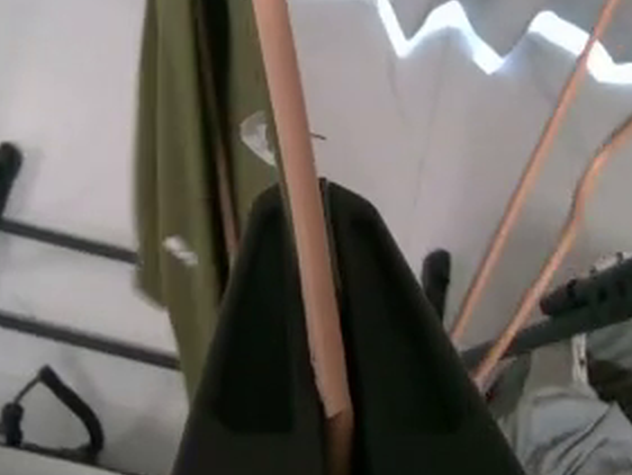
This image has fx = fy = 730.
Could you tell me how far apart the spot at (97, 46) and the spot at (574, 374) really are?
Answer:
92.2 centimeters
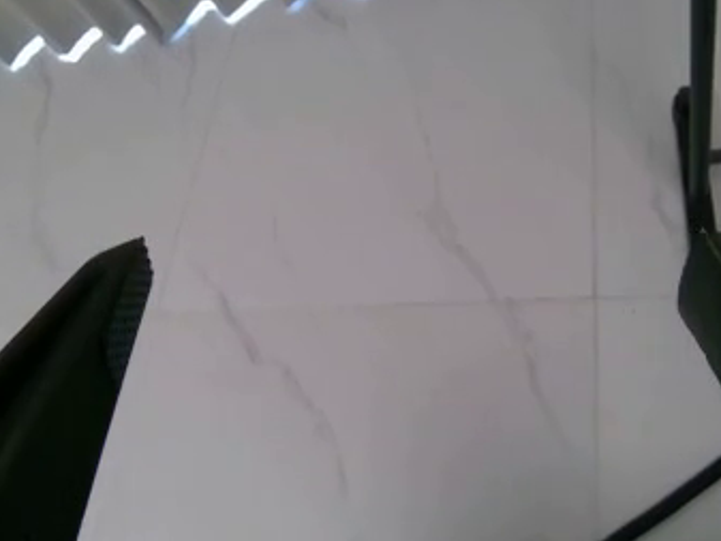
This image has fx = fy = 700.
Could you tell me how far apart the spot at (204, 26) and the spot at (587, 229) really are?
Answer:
106.5 centimeters
